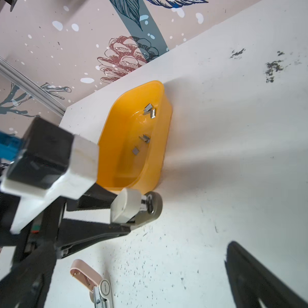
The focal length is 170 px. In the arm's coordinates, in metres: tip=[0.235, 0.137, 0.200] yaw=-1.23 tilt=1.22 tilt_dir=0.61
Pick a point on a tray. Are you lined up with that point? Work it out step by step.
Tray: pixel (157, 149)
Where the gripper would land if it went straight down: (230, 274)
Error right in the picture ≈ -0.059 m
Error up in the picture ≈ 0.182 m
Picture right, in the arm's axes = (cos(yaw), sin(yaw)) = (cos(-1.23), sin(-1.23)) = (0.334, -0.942)
Picture up, in the arm's axes = (-sin(yaw), cos(yaw)) = (0.942, 0.334)
Move = error right × picture right + error up × picture up = -0.059 × (0.334, -0.942) + 0.182 × (0.942, 0.334) = (0.152, 0.116) m
New position = tip + move = (0.235, 0.137) + (0.152, 0.116) = (0.387, 0.253) m
Length of the move = √(0.152² + 0.116²) = 0.191 m
Lined up (within 0.02 m)? 0.191 ≥ 0.02, so no
